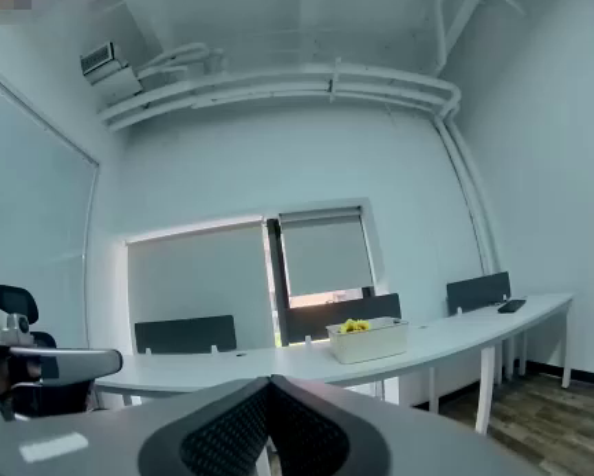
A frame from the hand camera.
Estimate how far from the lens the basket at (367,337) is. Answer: 0.81 meters
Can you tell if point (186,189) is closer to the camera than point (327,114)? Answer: Yep
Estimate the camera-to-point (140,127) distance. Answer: 1.81 meters
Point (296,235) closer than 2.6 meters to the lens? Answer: Yep
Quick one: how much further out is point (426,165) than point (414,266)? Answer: 0.33 meters
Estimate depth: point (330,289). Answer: 1.60 meters
